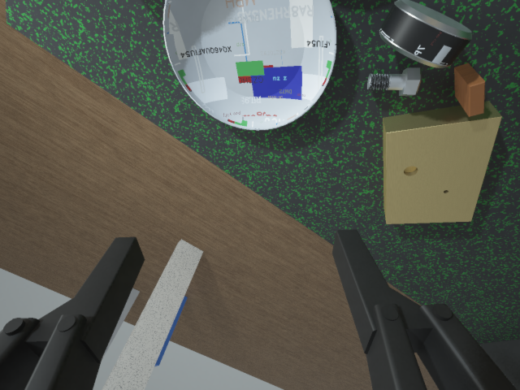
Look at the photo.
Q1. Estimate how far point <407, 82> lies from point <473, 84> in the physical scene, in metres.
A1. 0.066

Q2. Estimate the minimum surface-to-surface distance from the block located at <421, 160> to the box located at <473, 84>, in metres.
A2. 0.016

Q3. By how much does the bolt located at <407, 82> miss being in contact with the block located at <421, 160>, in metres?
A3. 0.034

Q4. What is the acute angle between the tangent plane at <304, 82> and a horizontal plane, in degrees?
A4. 24

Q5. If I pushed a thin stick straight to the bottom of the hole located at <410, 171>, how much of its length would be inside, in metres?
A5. 0.008

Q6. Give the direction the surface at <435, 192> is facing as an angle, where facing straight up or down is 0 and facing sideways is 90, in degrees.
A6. 0

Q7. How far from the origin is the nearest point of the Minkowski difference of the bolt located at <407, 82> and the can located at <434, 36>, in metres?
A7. 0.019

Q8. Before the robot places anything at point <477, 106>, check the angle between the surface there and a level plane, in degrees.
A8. 0

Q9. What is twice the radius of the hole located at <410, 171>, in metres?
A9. 0.019

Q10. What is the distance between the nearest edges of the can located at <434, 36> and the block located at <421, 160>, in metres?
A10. 0.079

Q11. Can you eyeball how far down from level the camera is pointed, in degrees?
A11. 44

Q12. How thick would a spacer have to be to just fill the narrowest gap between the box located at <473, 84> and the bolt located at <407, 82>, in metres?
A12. 0.041

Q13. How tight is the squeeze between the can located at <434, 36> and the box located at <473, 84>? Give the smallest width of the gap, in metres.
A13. 0.032

